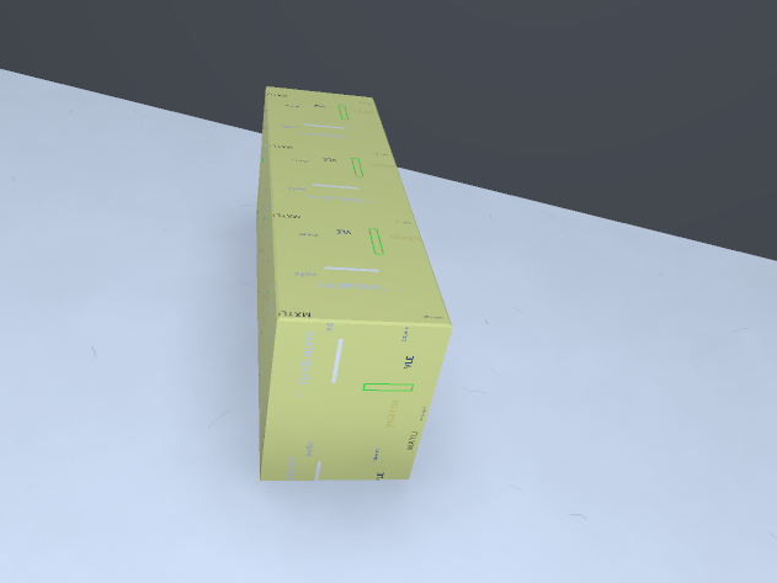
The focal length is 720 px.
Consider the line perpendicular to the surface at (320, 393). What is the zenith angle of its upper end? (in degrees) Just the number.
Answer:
90
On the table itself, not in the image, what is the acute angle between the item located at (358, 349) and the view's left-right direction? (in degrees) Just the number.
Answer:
81
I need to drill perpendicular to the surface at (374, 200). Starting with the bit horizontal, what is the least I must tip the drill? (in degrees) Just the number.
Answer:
90
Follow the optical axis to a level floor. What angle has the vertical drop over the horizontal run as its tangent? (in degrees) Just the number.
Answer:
35
